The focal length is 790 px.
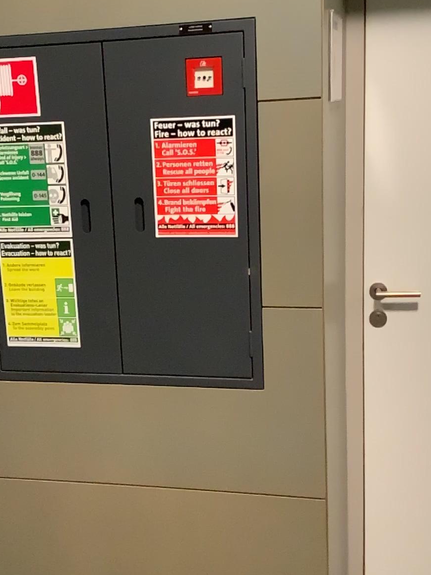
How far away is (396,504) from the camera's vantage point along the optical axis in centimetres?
259

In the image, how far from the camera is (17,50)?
1921 mm

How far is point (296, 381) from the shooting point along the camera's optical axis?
2.04m

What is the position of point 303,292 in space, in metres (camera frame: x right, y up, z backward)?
(0.22, -0.01, -2.03)

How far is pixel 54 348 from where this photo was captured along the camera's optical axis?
6.93 feet

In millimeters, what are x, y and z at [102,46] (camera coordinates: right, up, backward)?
(-274, 586, -1891)

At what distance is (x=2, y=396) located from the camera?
7.11 ft

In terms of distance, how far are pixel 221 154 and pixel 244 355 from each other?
0.51m

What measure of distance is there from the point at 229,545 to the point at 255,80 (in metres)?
1.22

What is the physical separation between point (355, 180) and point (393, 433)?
0.80m

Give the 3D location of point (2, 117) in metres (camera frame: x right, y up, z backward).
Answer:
(-0.54, 0.43, -1.97)

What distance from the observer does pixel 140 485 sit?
7.11 ft

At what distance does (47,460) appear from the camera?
220cm

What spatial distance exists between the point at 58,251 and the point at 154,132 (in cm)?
41

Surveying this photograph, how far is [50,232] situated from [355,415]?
115 cm

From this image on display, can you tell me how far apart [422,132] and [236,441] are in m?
1.02

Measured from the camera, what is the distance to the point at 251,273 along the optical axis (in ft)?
6.37

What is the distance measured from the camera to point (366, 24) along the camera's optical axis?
225 centimetres
